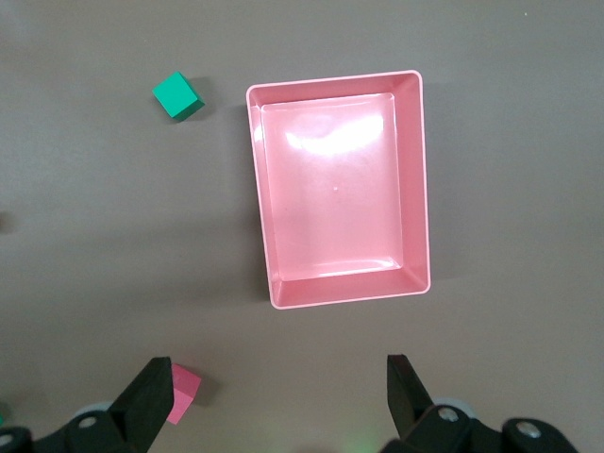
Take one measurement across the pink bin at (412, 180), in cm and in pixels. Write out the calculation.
Physical span ≈ 32.6 cm
Opposite edges: (333, 79), (356, 300)
Span in pixels = √((356 − 333)² + (300 − 79)²) = 222 px
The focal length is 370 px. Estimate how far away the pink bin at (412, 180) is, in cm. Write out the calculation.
Depth = focal length × physical span / span in pixels = 370 × 32.6 / 222 = 54.3 cm
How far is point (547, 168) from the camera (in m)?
0.621
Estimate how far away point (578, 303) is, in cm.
66.7
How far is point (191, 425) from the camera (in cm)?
68.6
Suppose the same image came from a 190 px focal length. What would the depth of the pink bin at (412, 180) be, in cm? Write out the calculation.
Depth = focal length × physical span / span in pixels = 190 × 32.6 / 222 = 27.9 cm
